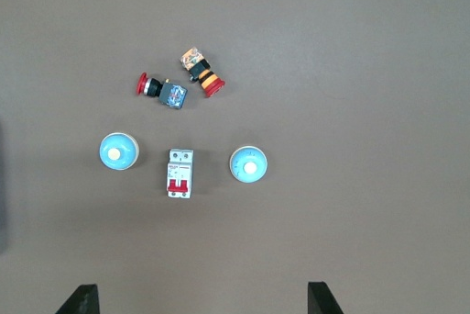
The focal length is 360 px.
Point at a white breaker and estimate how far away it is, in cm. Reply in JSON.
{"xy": [180, 158], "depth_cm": 57.4}
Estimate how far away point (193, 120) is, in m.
0.606
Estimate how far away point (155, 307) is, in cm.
66.3
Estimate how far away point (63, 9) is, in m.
0.568
